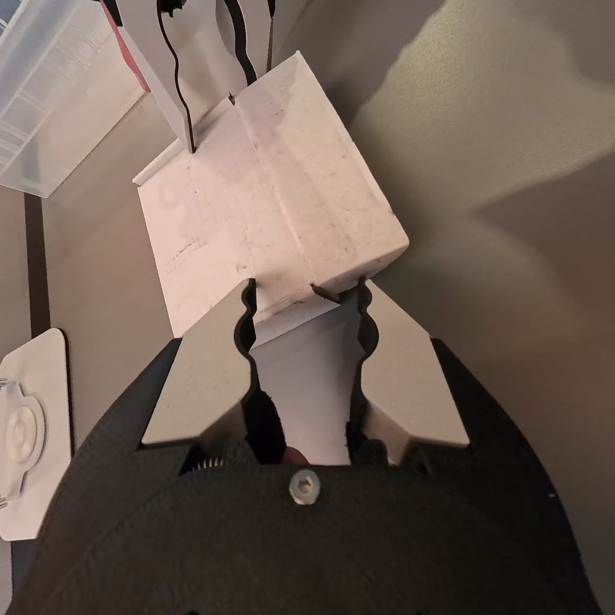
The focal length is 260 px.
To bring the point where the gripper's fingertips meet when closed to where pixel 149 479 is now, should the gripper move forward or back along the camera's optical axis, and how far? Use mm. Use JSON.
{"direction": "back", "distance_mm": 98}

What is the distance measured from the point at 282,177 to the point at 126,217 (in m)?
0.24

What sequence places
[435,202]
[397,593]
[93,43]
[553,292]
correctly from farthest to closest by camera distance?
[93,43], [435,202], [553,292], [397,593]

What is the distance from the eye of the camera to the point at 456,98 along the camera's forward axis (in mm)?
168

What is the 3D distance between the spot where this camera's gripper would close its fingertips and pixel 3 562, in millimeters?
513

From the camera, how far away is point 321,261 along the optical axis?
13.9 centimetres

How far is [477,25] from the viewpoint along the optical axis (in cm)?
16.8

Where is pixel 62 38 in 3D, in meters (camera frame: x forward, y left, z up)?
(0.242, 0.230, 0.253)

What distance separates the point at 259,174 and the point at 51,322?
14.09 inches

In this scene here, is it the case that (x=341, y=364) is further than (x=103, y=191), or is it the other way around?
(x=103, y=191)

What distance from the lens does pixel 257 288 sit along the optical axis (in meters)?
0.15

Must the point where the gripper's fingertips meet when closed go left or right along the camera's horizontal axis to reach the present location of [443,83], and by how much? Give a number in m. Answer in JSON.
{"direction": "right", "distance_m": 0.091}

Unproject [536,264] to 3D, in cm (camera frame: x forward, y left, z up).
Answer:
(14.2, -12.5, 2.4)

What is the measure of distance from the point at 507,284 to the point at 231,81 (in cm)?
30.0

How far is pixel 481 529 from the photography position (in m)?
0.04

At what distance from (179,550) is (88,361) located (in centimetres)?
33.7

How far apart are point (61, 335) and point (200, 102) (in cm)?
31.2

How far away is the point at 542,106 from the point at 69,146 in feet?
1.57

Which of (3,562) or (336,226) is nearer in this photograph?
(336,226)

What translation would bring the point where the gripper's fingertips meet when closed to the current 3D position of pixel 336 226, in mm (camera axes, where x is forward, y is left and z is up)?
(-12, -16, 28)

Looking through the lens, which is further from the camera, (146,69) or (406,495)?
(146,69)

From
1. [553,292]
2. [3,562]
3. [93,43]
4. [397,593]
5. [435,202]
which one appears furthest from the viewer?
[3,562]

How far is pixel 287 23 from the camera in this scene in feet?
0.76

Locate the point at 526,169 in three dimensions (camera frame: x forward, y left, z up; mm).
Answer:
(148, -126, 79)

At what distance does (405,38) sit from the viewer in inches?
7.36

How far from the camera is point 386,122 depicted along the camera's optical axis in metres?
0.18

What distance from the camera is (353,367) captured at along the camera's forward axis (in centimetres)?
17.5
